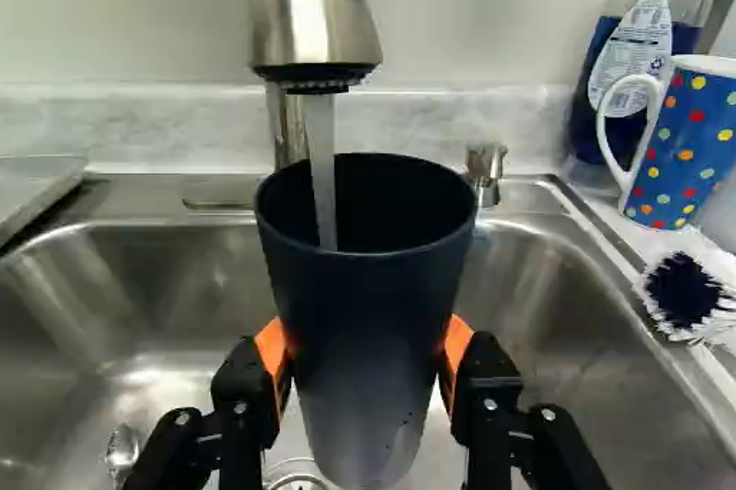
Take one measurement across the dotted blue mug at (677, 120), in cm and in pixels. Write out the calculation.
Actual size ≈ 11.2 cm
Edge pixels: (622, 79), (734, 162)
Size in pixels = √((734 - 622)² + (162 - 79)²) = 139 px
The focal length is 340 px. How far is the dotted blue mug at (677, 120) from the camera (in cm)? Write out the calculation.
Distance from the camera = focal length × actual size / size in pixels = 340 × 11.2 / 139 = 27.4 cm
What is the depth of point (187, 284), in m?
0.35
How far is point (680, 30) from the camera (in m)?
0.28
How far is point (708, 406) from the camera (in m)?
0.18
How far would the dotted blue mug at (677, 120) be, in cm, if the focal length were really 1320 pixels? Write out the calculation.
Distance from the camera = focal length × actual size / size in pixels = 1320 × 11.2 / 139 = 106.4 cm
